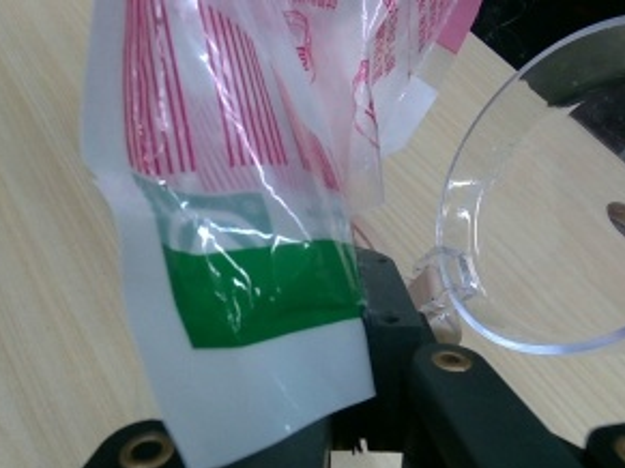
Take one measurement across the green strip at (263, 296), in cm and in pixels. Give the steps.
Physical span ~ 1.3 cm
Edge pixels: (261, 248), (265, 338)
Span in pixels = sqrt((265 - 261)**2 + (338 - 248)**2) = 90 px
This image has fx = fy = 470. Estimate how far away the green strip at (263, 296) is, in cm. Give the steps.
Distance = focal length * physical span / span in pixels = 470 * 1.3 / 90 = 6.8 cm
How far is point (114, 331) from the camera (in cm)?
20.7
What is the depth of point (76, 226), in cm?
23.1
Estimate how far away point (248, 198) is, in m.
0.07
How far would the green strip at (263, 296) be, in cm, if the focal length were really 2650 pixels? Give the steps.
Distance = focal length * physical span / span in pixels = 2650 * 1.3 / 90 = 38.3 cm
